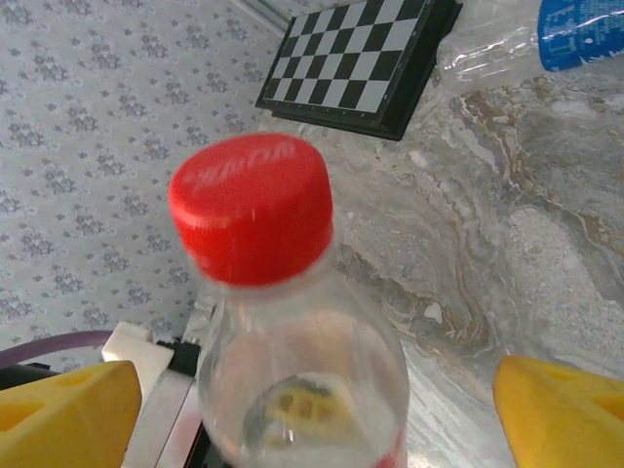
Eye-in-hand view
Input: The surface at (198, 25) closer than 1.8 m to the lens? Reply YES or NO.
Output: YES.
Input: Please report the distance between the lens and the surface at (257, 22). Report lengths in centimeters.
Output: 79.4 cm.
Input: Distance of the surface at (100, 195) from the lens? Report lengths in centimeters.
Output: 69.6 cm.
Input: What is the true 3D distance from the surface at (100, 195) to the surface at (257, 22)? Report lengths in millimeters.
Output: 473 mm.
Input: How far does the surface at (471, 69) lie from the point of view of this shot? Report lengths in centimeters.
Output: 37.1 cm.
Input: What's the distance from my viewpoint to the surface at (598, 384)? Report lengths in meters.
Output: 0.074 m.
